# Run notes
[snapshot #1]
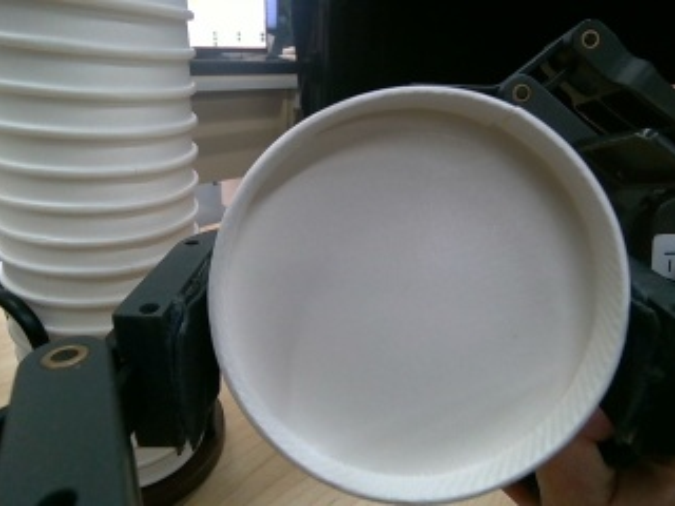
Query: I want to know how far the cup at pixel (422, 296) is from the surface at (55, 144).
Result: About 14.9cm
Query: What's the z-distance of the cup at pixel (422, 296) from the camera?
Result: About 8.4cm
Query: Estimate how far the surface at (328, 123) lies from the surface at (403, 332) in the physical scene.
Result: About 4.0cm
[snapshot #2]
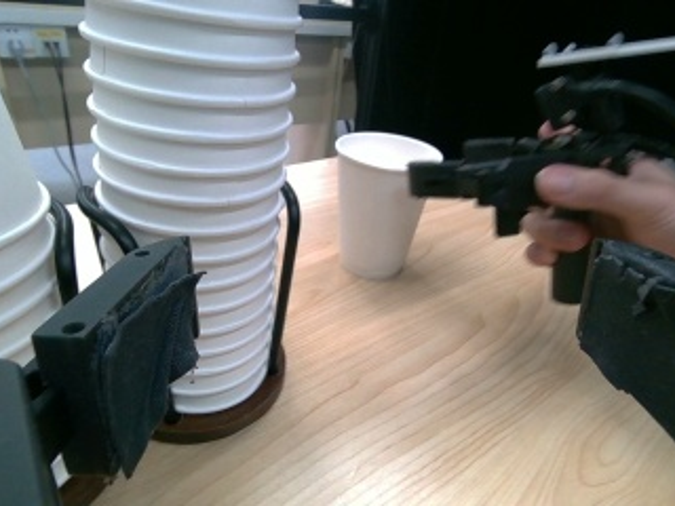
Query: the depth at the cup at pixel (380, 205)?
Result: About 36.2cm
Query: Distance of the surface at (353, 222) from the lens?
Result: About 38.2cm
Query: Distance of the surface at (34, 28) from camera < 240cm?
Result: Yes
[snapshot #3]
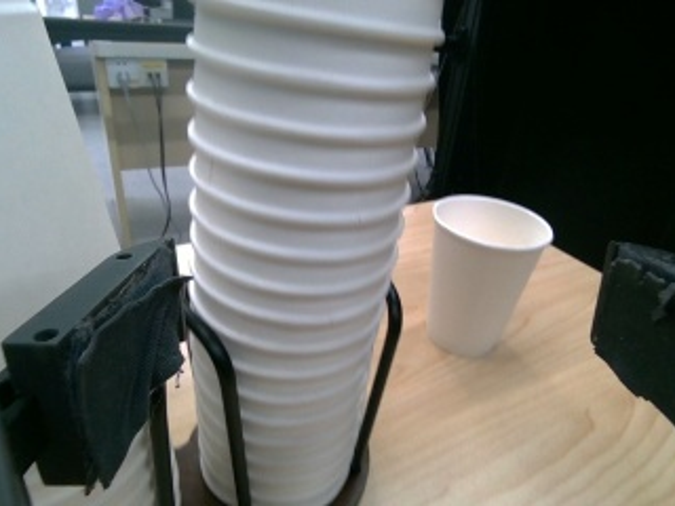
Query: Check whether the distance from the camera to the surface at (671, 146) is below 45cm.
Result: No
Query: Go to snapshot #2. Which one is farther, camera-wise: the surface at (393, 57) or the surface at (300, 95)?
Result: The surface at (300, 95)
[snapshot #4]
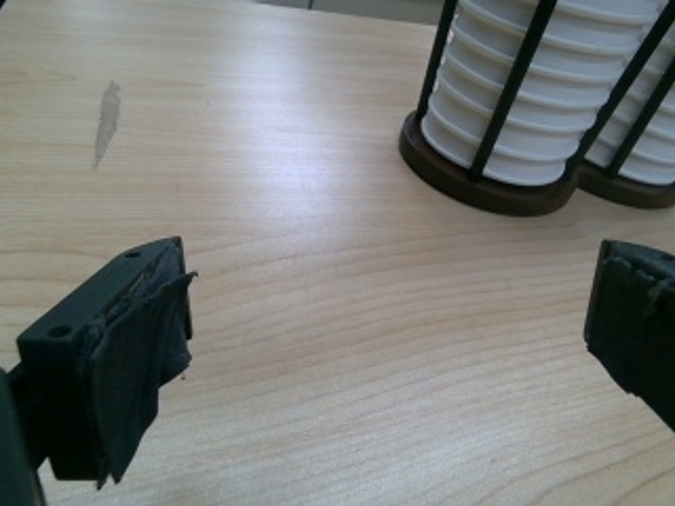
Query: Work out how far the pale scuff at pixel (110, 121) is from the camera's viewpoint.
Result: About 24.0cm
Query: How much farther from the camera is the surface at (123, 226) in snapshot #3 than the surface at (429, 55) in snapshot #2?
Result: 22.5cm
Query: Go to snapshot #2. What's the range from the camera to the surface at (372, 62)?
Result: About 155.0cm
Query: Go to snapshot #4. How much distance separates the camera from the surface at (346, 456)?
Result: About 13.2cm
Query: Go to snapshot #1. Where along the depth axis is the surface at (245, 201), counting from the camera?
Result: About 8.1cm
